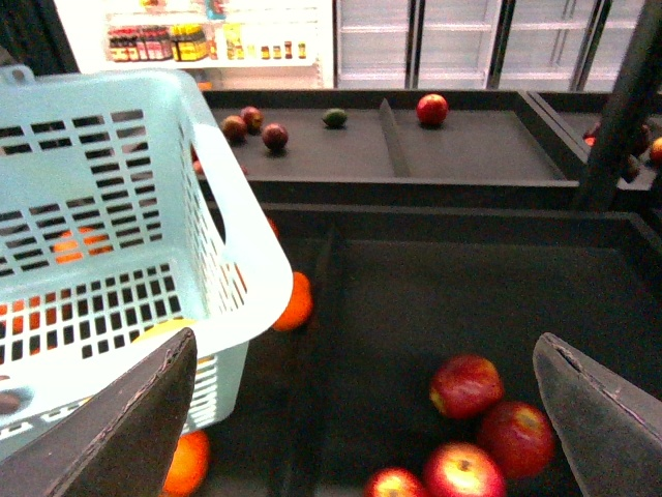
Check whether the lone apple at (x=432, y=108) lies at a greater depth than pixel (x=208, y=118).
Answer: yes
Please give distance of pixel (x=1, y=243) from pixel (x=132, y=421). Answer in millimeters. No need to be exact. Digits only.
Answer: 406
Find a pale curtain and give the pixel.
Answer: not in frame
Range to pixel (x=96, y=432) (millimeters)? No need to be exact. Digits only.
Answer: 66
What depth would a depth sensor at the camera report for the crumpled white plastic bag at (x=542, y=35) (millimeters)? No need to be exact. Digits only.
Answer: not visible
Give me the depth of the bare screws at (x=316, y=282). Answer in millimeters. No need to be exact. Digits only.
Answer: bare screws not visible
